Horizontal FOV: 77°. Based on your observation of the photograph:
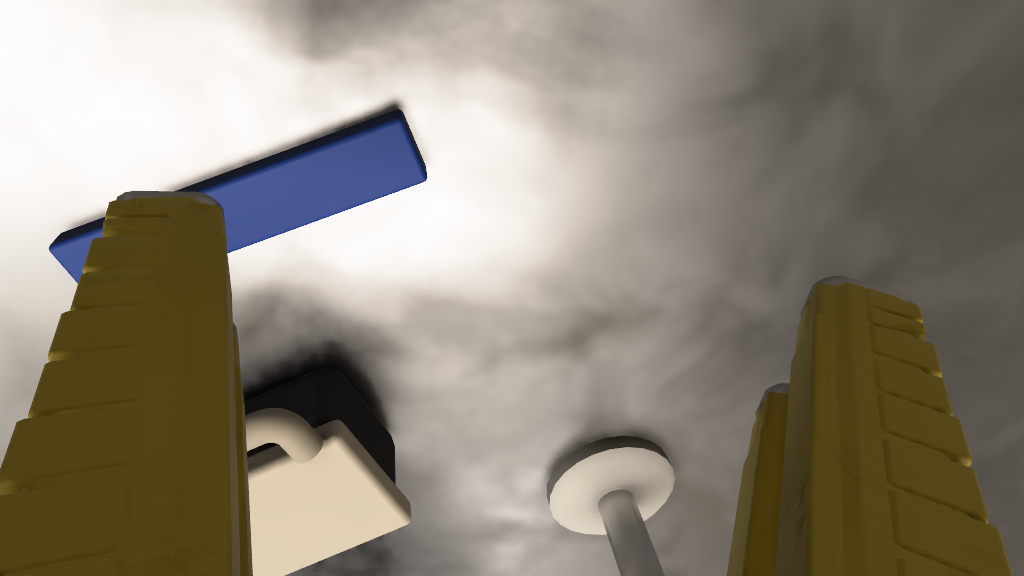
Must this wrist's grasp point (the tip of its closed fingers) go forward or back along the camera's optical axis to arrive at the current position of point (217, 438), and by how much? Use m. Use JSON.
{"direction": "back", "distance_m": 0.069}

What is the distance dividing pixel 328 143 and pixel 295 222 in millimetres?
32

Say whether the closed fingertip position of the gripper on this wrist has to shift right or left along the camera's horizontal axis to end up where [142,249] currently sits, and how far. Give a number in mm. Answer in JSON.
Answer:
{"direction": "left", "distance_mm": 62}

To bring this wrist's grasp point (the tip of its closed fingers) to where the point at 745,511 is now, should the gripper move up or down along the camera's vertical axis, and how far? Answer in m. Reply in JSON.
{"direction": "down", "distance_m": 0.036}

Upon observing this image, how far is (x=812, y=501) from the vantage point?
0.271ft

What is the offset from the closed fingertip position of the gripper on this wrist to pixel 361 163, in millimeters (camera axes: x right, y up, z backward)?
(-52, 49, -74)

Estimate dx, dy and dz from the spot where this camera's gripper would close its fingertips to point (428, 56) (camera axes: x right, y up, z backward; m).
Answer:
(-0.028, 0.085, -0.070)

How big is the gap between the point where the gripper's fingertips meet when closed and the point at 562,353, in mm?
155

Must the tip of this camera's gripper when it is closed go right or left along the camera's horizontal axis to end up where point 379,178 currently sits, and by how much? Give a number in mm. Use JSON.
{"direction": "left", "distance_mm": 47}

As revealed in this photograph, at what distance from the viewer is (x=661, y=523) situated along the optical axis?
0.38m

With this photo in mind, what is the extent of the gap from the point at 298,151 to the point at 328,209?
2.2cm

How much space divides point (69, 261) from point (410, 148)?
0.12 metres

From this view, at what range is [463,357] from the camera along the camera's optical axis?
0.29m

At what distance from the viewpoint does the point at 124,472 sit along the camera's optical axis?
7.1cm

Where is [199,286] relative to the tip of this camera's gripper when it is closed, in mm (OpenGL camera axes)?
(-51, 7, 43)

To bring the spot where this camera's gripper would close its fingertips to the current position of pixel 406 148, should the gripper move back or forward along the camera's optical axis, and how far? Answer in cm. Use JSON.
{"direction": "forward", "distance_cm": 7.4}

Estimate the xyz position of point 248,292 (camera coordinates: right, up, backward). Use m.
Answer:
(-0.104, -0.002, -0.254)

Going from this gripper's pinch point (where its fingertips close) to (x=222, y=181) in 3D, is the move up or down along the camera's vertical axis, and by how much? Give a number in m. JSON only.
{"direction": "up", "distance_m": 0.043}

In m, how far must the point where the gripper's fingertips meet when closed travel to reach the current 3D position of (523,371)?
0.16

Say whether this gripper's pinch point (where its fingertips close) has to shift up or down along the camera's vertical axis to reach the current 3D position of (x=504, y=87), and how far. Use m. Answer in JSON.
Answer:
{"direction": "up", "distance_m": 0.077}
